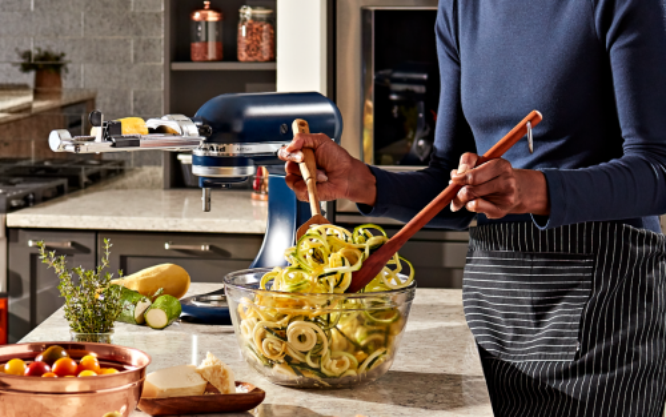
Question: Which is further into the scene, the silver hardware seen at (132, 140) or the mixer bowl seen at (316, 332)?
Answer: the silver hardware

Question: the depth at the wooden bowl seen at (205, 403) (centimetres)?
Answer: 137.1 centimetres

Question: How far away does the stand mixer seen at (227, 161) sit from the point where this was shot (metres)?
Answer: 1.794 metres

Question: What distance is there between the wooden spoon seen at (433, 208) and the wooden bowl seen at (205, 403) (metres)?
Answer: 0.369 metres

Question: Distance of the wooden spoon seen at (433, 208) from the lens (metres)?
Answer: 1.426 metres

